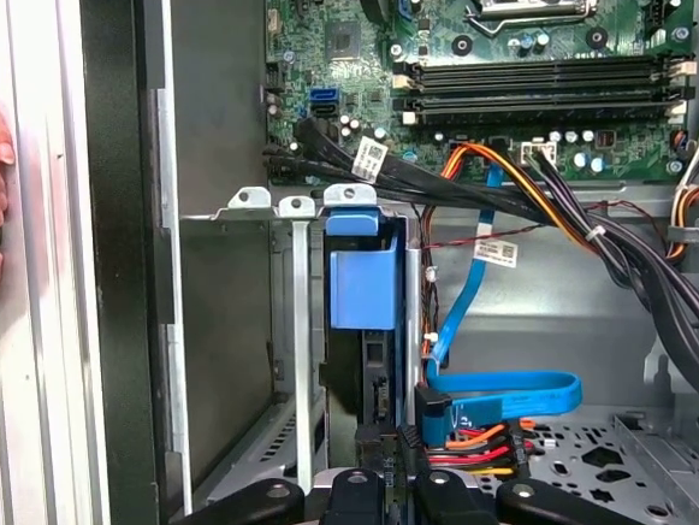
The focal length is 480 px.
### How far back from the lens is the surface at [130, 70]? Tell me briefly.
From the viewpoint of this photo, the surface at [130, 70] is 0.149 meters away.

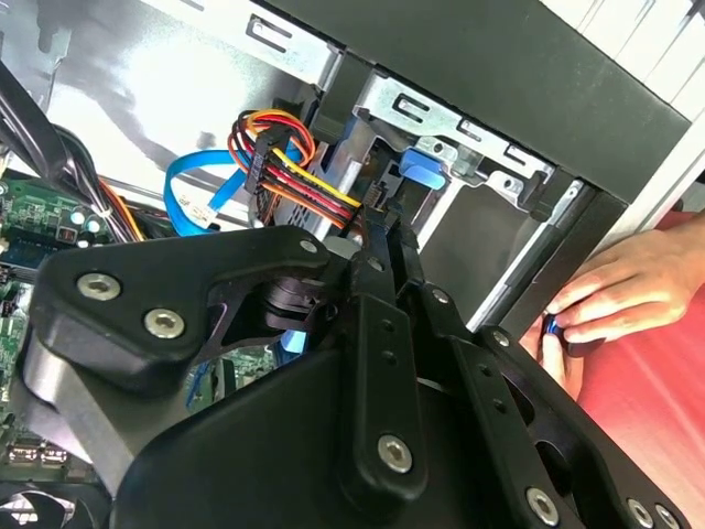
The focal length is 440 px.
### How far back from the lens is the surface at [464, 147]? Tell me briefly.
From the viewpoint of this photo, the surface at [464, 147] is 0.160 meters away.

